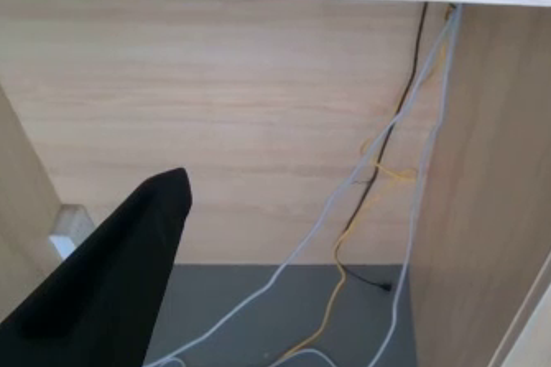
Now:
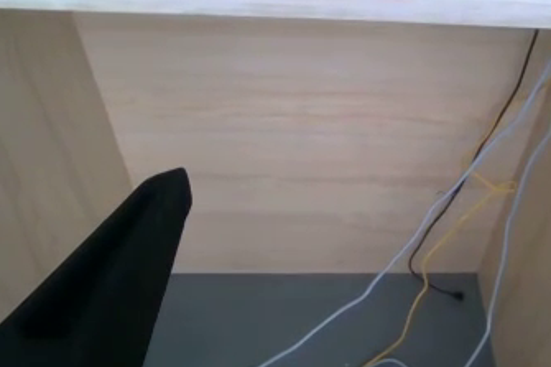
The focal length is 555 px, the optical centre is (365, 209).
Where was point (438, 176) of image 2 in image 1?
[351, 166]
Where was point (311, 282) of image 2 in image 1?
[239, 272]
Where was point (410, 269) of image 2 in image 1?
[336, 260]
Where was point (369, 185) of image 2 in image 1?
[283, 174]
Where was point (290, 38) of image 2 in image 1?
[179, 25]
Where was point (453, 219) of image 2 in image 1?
[373, 210]
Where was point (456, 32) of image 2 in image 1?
[344, 18]
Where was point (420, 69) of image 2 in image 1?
[314, 57]
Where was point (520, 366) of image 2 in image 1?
[430, 356]
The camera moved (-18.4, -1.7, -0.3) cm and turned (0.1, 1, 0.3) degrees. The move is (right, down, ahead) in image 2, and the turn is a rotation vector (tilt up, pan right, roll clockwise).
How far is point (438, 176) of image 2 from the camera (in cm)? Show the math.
Match in image 1: (351, 166)
Lens distortion: small
Without the rotation = (351, 166) rotated by (-0.1, -1, -0.3) degrees = (341, 167)
Shift in x = 341 − 438 = -97 px
Pixels from centre = 341 − 365 = -24 px
Depth = (focal length × move right − pixels from centre × move ahead) / shift = (555 × (-18.4) − (-24) × (-0.3)) / (-97) = (-10212 − 7.2) / (-97) = -10219.2 / (-97) = 105.4 cm
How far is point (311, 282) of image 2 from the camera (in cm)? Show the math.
Match in image 1: (239, 272)
Lens distortion: small
Without the rotation = (239, 272) rotated by (-0.1, -1, -0.3) degrees = (229, 274)
Shift in x = 229 − 311 = -82 px
Pixels from centre = 229 − 365 = -136 px
Depth = (focal length × move right − pixels from centre × move ahead) / shift = (555 × (-18.4) − (-136) × (-0.3)) / (-82) = (-10212 − 40.8) / (-82) = -10252.8 / (-82) = 125.0 cm
